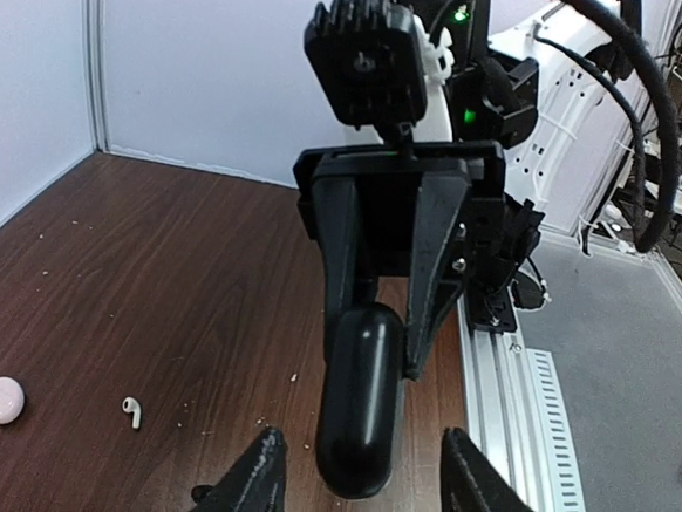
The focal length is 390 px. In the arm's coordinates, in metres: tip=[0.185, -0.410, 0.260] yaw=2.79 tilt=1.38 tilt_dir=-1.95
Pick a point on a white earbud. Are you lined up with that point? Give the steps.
White earbud: pixel (131, 407)
Spot straight below the gripper: (358, 459)
Offset right in the picture: about -0.182 m
Offset up in the picture: about 0.112 m
Picture right, in the arm's axes = (cos(yaw), sin(yaw)) = (cos(2.79), sin(2.79)) = (-0.939, 0.344)
Picture up, in the arm's axes = (-sin(yaw), cos(yaw)) = (-0.344, -0.939)
Move = offset right * picture right + offset up * picture up = -0.182 * (-0.939, 0.344) + 0.112 * (-0.344, -0.939) = (0.132, -0.168) m
New position = tip + move = (0.185, -0.410) + (0.132, -0.168) = (0.317, -0.578) m
Distance to move = sqrt(0.132^2 + (-0.168)^2) = 0.214 m
Lined up (within 0.02 m)? 0.214 >= 0.02, so no
